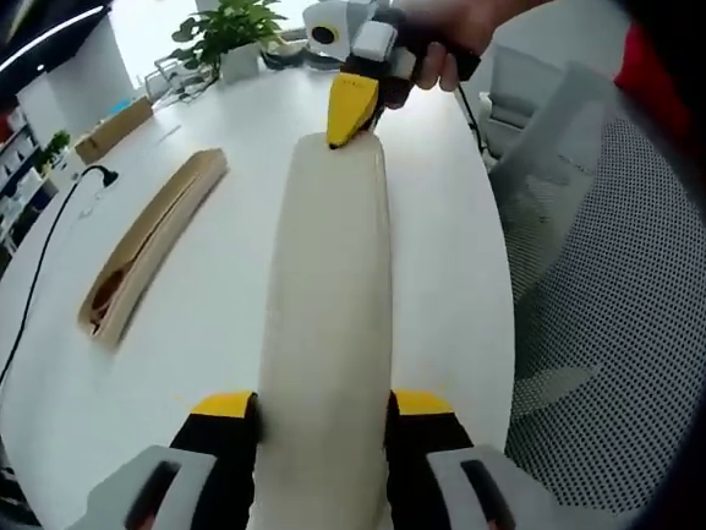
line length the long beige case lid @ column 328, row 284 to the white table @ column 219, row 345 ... 88 mm
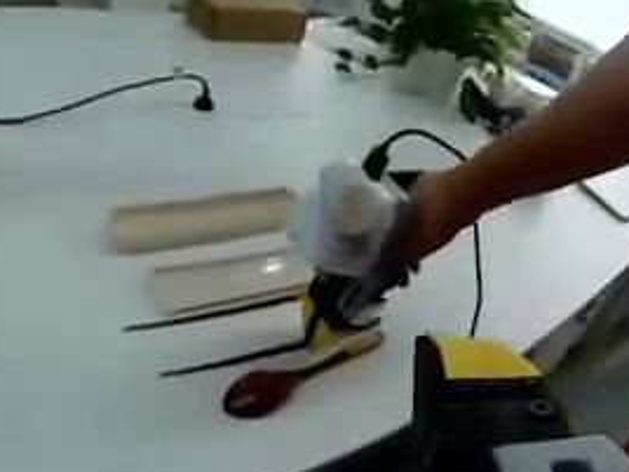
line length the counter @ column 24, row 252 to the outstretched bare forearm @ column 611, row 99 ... 518 mm
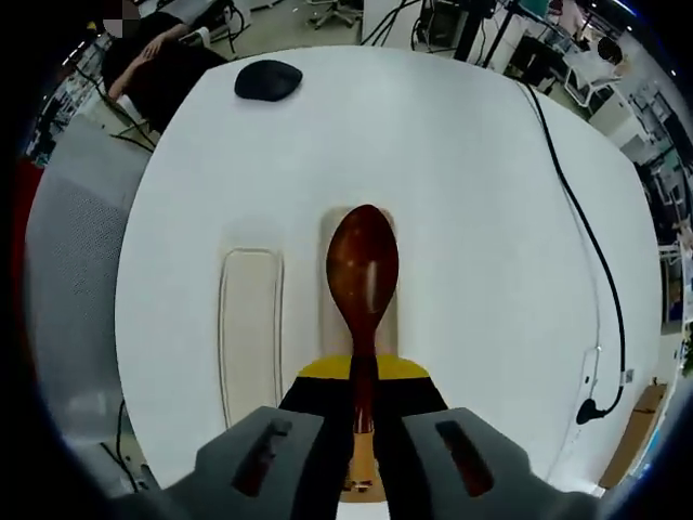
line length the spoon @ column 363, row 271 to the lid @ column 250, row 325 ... 101 mm
